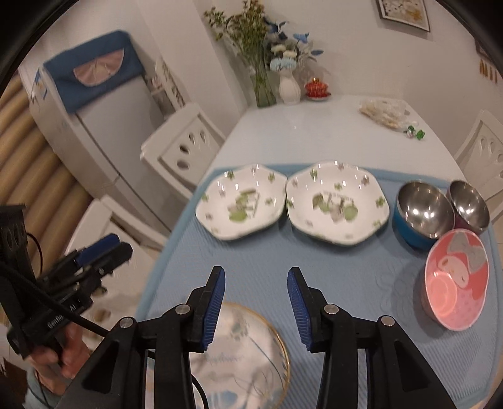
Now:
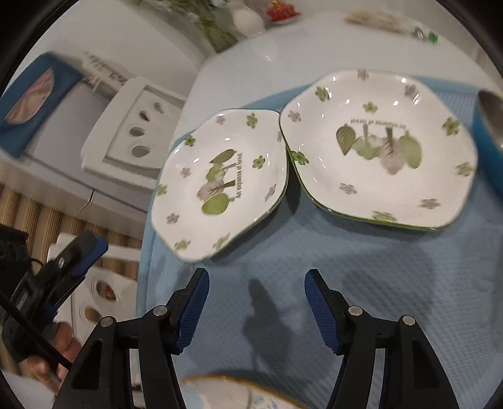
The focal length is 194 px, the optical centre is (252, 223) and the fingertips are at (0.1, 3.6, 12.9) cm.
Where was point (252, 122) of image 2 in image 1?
[271, 178]
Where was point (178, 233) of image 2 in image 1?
[212, 225]
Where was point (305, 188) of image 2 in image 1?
[289, 218]
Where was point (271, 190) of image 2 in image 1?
[271, 215]
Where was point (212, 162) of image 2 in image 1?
[241, 193]
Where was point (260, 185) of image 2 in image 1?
[266, 213]
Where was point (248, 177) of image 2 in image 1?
[261, 207]
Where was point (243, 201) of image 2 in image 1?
[255, 218]
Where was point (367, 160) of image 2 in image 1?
[324, 214]
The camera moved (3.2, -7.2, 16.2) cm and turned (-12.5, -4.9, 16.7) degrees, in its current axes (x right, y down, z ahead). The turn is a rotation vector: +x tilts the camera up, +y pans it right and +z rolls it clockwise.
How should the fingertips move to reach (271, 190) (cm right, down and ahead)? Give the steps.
In image 1: (271, 215)
Lens distortion: small
Corrected for the turn = (271, 215) rotated by (12.5, 4.9, -16.7) degrees = (279, 164)
Shift in y = 164 − 190 = -26 px
Pixels from centre = 164 − 223 = -59 px
Depth = (focal length × move down − pixels from centre × move ahead) ÷ shift = (194 × (-7.2) − (-59) × 16.2) ÷ (-26) = (-1396.8 − (-955.8)) ÷ (-26) = -441 ÷ (-26) = 17.0 cm
Right of the camera = (x − centre x) × depth ÷ focal length = (271 − 252) × 17.0 ÷ 194 = 1.7 cm
Down from the camera = (y − centre y) × depth ÷ focal length = (190 − 223) × 17.0 ÷ 194 = -2.9 cm
Offset = (right, down, depth) − fingertips = (1.7, -2.9, 17.0) − (0.1, 3.6, 12.9) = (1.6, -6.5, 4.1) cm
Between the fingers? no
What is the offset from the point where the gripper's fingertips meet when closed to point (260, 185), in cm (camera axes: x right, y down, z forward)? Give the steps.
In image 1: (266, 213)
Lens distortion: small
Corrected for the turn = (266, 213) rotated by (12.5, 4.9, -16.7) degrees = (274, 163)
Shift in y = 163 − 185 = -22 px
Pixels from centre = 163 − 223 = -60 px
Depth = (focal length × move down − pixels from centre × move ahead) ÷ shift = (194 × (-7.2) − (-60) × 16.2) ÷ (-22) = (-1396.8 − (-972)) ÷ (-22) = -424.8 ÷ (-22) = 19.3 cm
Right of the camera = (x − centre x) × depth ÷ focal length = (260 − 252) × 19.3 ÷ 194 = 0.8 cm
Down from the camera = (y − centre y) × depth ÷ focal length = (185 − 223) × 19.3 ÷ 194 = -3.8 cm
Offset = (right, down, depth) − fingertips = (0.8, -3.8, 19.3) − (0.1, 3.6, 12.9) = (0.7, -7.4, 6.4) cm
Between the fingers? no
